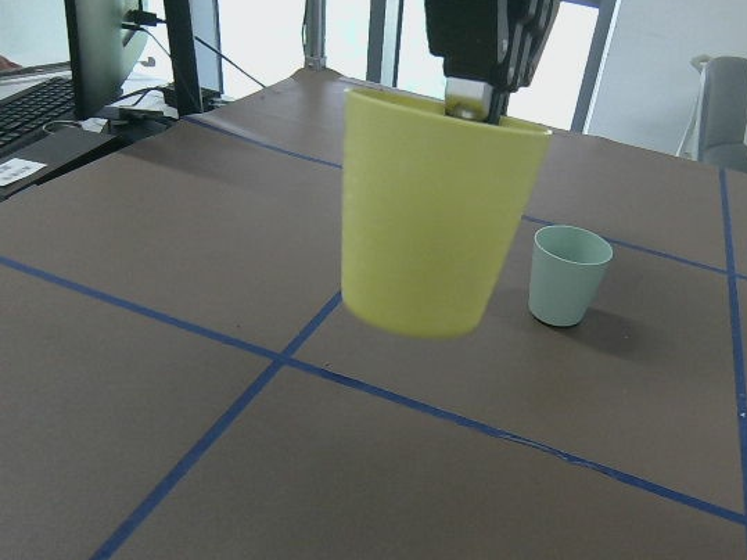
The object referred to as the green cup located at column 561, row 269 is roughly 10.3 cm long.
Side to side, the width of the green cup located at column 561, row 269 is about 6.6 cm.
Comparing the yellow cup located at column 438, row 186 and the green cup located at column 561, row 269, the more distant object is the green cup.
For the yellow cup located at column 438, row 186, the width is 7.5 cm.
